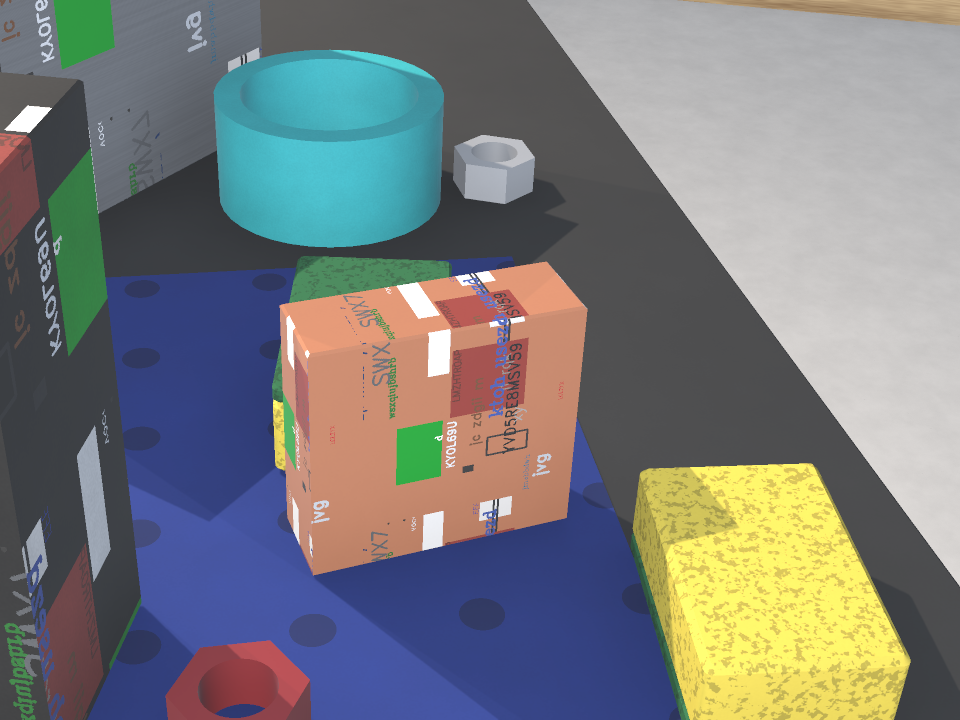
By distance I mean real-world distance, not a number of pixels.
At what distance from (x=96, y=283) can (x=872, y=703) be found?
8.95 inches

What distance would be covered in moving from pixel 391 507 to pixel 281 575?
39 millimetres

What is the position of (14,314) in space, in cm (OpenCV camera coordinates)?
(-9.9, -1.0, 31.1)

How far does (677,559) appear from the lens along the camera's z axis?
1.333 feet

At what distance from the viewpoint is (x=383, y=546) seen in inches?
17.46

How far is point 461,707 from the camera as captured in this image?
0.40 meters

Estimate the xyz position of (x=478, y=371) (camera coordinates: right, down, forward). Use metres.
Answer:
(0.000, 0.003, 0.421)

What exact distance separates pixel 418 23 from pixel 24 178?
54.6 cm

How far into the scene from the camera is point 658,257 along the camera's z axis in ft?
2.02

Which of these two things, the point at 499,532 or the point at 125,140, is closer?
the point at 499,532

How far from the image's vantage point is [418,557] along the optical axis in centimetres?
44.9

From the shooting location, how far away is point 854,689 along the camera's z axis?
0.38m

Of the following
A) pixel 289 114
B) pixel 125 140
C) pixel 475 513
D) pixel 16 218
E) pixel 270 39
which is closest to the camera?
pixel 16 218

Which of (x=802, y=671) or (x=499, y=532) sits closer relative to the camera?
(x=802, y=671)

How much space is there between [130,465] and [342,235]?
0.538ft

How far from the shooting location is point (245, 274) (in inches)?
23.10

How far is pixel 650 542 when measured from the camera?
429mm
